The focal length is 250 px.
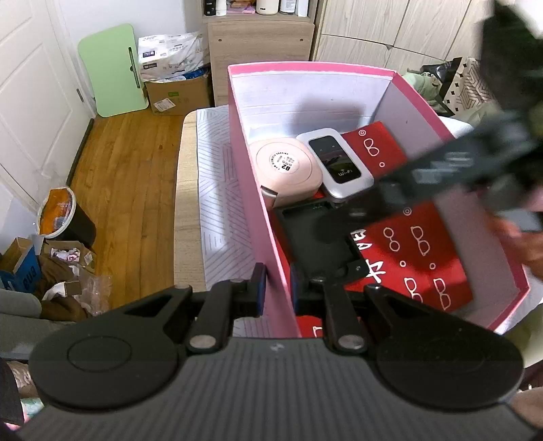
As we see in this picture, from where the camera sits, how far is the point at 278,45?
95.3 centimetres

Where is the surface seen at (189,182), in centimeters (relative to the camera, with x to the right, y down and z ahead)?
(-9.8, -3.0, 27.7)

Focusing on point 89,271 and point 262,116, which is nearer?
point 262,116

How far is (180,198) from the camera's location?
26.8 centimetres

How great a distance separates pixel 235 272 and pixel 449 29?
1472 mm

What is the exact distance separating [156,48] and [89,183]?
30.37 inches

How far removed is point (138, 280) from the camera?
0.88 metres

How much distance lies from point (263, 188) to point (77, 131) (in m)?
1.55

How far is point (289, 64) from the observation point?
0.759 ft

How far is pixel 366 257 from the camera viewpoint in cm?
23.0

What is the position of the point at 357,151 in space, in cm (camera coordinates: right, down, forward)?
(10.1, -7.1, 29.9)

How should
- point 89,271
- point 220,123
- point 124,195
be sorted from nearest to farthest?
point 220,123 < point 89,271 < point 124,195

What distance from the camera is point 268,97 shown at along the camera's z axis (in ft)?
0.85

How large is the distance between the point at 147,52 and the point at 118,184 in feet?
2.19

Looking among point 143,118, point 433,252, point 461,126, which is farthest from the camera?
point 143,118

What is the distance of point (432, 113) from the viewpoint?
22.4cm

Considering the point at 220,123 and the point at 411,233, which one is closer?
the point at 411,233

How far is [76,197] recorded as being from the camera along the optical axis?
102.3cm

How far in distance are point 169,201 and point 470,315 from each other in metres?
1.11

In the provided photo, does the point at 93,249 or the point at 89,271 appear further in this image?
the point at 93,249

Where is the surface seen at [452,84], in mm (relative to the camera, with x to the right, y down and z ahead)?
(725, -508, 756)

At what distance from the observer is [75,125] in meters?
1.09

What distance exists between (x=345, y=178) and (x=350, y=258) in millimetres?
90
